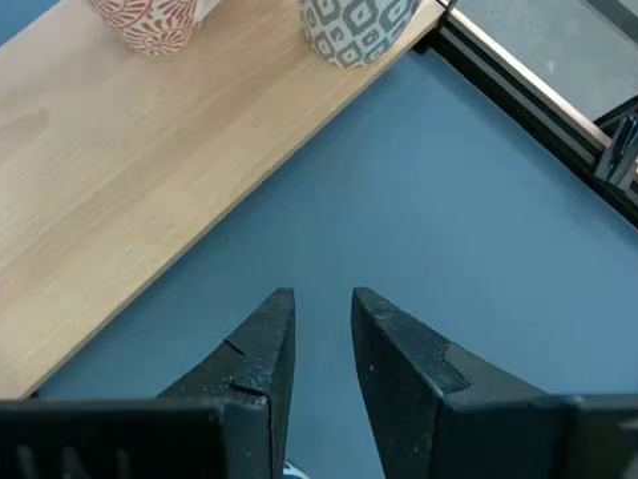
<question>Which is closer: the surface at x=400, y=129, the surface at x=189, y=83? Reply in plain English.</question>
<answer>That's the surface at x=189, y=83.</answer>
<question>Report the depth difference of the surface at x=600, y=27 with respect to the surface at x=129, y=342. Reply in plain English.</question>
<answer>The surface at x=600, y=27 sits 105.3 cm further back.</answer>
<question>I'd like the distance from the camera to the surface at x=485, y=289. Reply in plain English.</question>
<answer>Roughly 31.9 cm from the viewpoint.</answer>
<question>The surface at x=358, y=123 is how far from the camera? Reply in plain English.</question>
<answer>The camera is 34.3 cm from the surface at x=358, y=123.</answer>
<question>Give the depth of the surface at x=71, y=101 relative to the camera. Reply in plain English.</question>
<answer>The depth is 27.9 cm.</answer>
